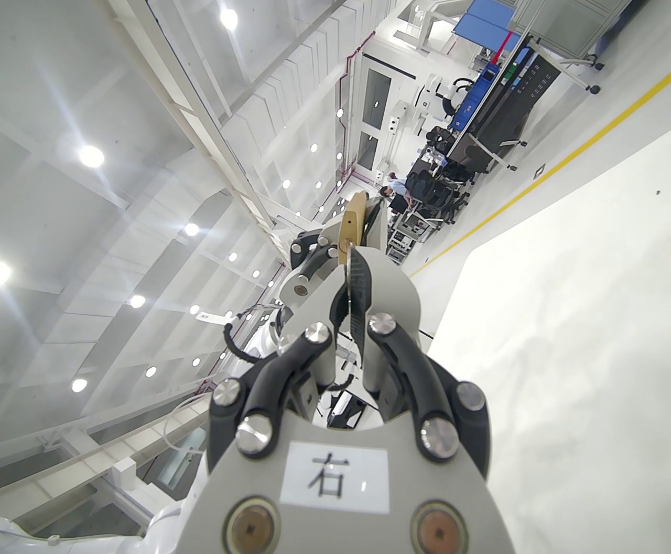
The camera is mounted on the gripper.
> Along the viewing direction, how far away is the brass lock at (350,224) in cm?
23.6
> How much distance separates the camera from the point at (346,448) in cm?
6.5
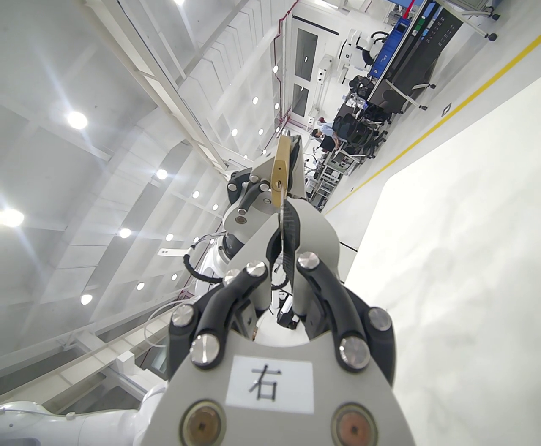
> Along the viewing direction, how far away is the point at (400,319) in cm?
30.4
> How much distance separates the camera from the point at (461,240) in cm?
26.3
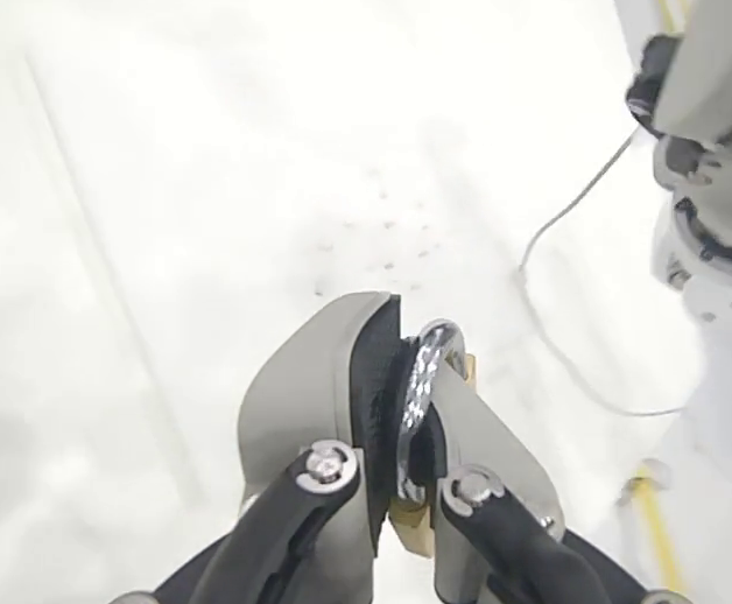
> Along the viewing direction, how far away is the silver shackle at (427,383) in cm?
10.5
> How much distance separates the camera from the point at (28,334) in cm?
21.4
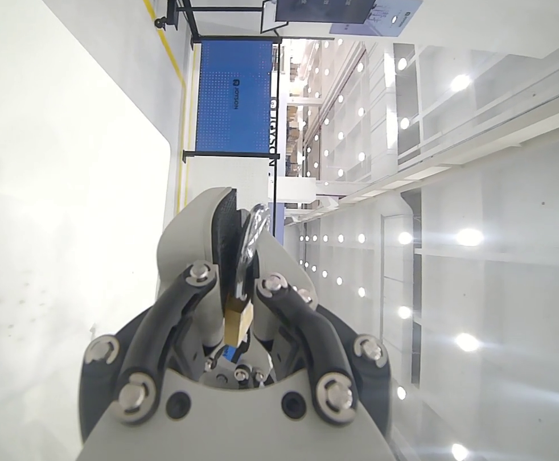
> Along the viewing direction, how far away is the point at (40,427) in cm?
28.2
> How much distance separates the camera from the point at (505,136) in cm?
436.3
